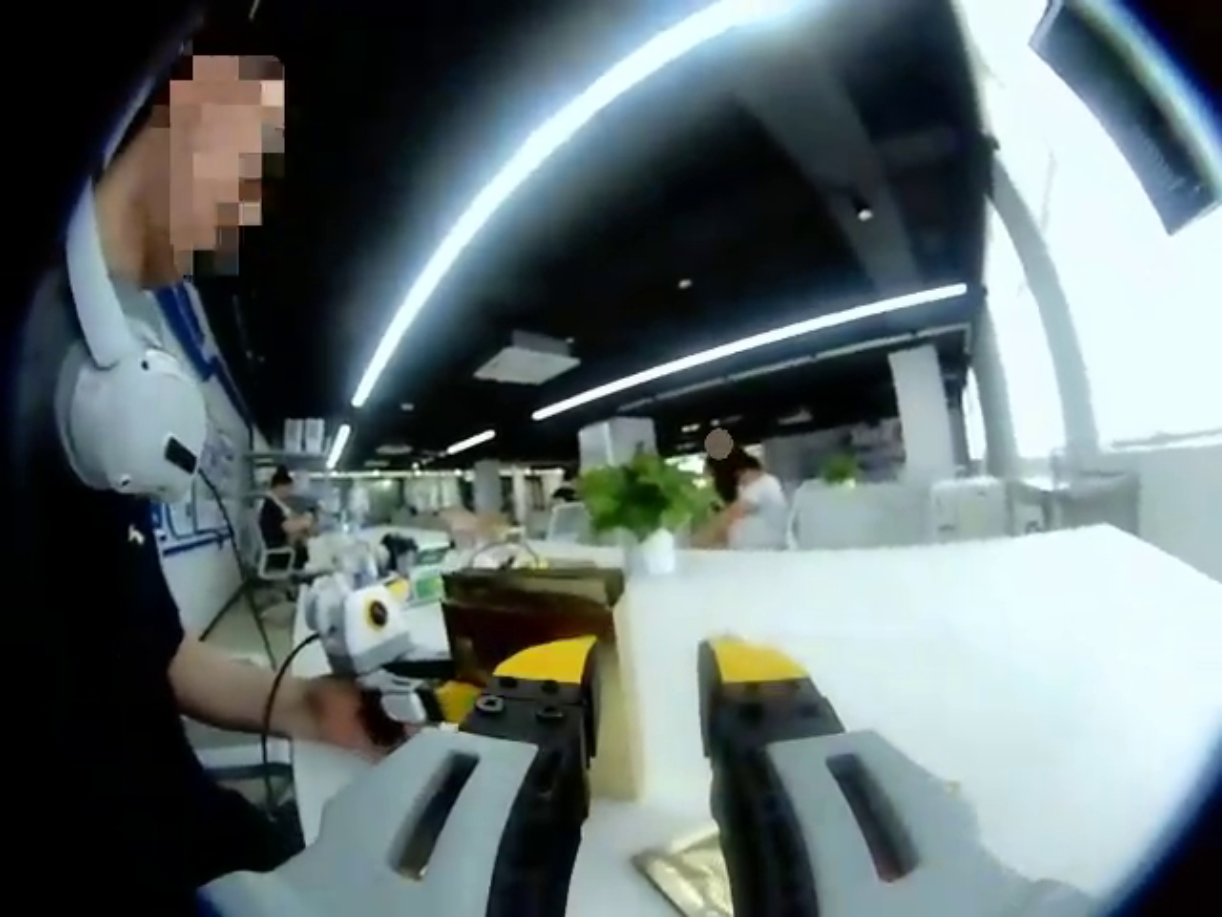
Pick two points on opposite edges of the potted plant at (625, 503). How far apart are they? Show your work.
Physical size ≈ 28.0 cm
Edge pixels: (579, 479), (675, 529)
Size in the image = √((675 − 579)² + (529 − 479)²) = 108 px
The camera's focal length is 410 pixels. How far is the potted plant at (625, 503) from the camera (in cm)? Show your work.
Depth = focal length × physical size ÷ size in the image = 410 × 28.0 ÷ 108 = 106.3 cm
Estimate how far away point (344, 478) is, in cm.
464.3
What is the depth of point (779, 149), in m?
1.87
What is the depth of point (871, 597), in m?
0.59
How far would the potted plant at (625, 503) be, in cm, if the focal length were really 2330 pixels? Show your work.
Depth = focal length × physical size ÷ size in the image = 2330 × 28.0 ÷ 108 = 604.1 cm
